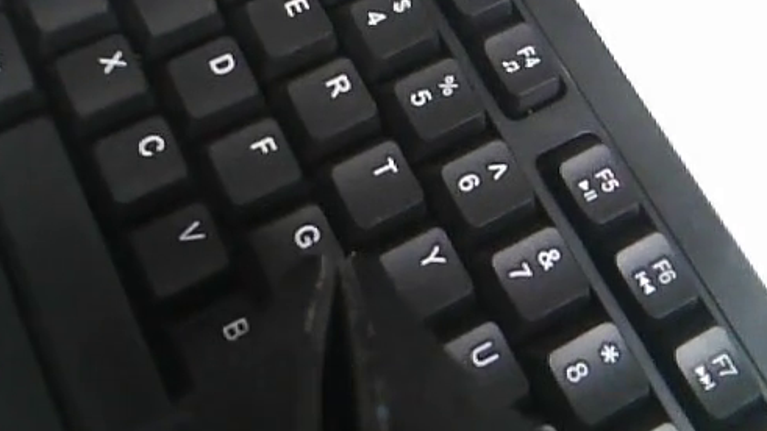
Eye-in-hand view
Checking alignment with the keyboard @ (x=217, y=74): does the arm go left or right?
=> left
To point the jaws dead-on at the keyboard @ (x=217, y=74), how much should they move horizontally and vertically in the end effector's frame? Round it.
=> left by 2 centimetres; up by 3 centimetres
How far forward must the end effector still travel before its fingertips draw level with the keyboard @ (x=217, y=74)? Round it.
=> about 4 centimetres
